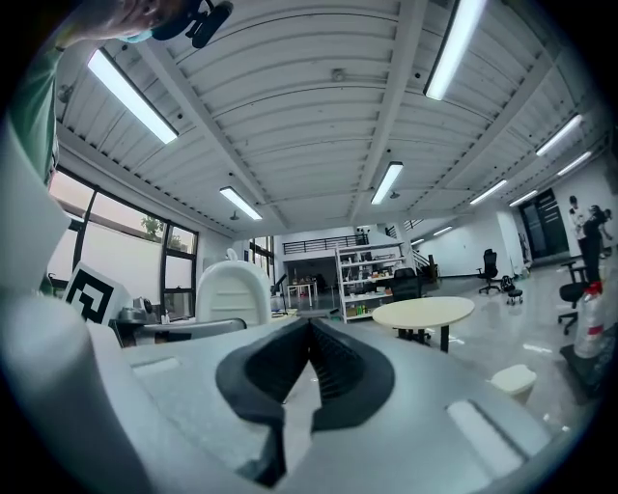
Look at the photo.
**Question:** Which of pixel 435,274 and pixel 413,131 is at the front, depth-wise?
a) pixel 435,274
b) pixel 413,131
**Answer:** b

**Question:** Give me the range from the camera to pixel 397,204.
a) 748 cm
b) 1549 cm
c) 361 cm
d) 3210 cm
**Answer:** c

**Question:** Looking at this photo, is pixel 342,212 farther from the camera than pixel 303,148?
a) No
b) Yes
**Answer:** b

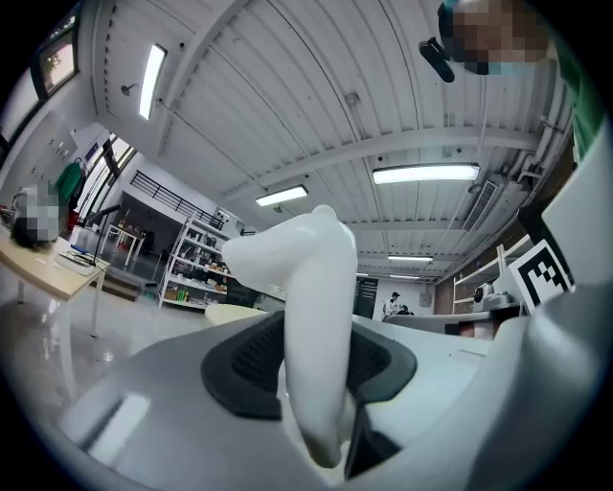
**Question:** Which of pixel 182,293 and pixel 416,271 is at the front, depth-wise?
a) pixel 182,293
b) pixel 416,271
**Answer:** a

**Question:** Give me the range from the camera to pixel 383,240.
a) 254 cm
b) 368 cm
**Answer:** b

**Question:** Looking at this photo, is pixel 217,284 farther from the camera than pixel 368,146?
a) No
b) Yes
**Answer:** b

